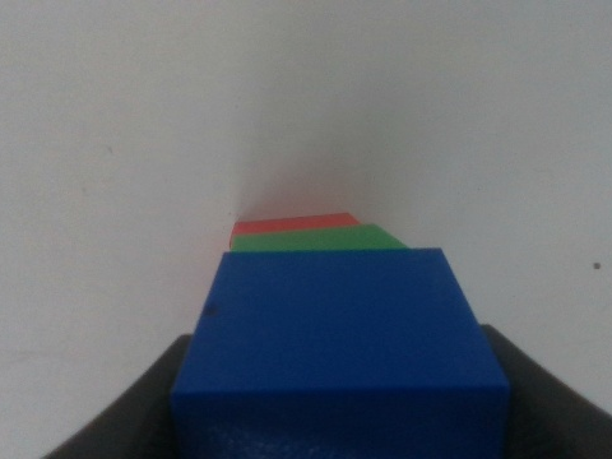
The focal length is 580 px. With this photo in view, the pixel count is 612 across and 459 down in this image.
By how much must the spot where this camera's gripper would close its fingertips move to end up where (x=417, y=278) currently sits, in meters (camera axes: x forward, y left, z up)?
(0.017, -0.019, 0.019)

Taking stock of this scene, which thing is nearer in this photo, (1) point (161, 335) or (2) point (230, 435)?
(2) point (230, 435)

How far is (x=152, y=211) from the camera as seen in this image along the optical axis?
0.785ft

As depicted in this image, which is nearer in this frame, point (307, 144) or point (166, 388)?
point (166, 388)

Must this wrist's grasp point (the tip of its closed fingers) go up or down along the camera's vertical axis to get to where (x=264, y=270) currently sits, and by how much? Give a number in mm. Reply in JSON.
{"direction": "up", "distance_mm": 21}

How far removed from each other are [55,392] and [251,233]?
0.10m

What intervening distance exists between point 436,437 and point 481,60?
19.7 cm

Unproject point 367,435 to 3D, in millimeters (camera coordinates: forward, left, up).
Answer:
(92, -10, -33)

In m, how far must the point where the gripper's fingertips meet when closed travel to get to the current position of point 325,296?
0.02

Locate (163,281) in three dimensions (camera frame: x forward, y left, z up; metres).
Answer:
(0.243, 0.059, -0.022)

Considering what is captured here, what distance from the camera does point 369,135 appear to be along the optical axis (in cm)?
24.7

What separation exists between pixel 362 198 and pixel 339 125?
0.03 meters

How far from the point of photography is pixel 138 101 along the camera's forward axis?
0.23 m

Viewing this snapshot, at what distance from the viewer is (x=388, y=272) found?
5.49 inches

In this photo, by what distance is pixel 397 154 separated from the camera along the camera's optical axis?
0.25 metres

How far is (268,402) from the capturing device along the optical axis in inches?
3.62

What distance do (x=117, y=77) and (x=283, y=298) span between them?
146 mm

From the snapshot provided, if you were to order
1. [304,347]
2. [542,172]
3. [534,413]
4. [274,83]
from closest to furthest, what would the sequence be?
[534,413] → [304,347] → [274,83] → [542,172]

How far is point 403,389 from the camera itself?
93 mm

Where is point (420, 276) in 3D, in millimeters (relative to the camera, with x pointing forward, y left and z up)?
(138, -28, -11)

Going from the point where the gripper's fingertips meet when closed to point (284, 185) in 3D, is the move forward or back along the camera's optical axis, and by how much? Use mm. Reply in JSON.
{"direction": "forward", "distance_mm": 126}

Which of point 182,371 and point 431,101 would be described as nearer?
point 182,371

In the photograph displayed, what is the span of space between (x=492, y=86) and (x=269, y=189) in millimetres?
108

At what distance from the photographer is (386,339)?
0.357 feet

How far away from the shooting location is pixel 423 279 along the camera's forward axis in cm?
13.6

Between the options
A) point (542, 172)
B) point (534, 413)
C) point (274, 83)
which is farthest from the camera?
point (542, 172)

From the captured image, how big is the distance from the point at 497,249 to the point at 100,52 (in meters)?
0.19
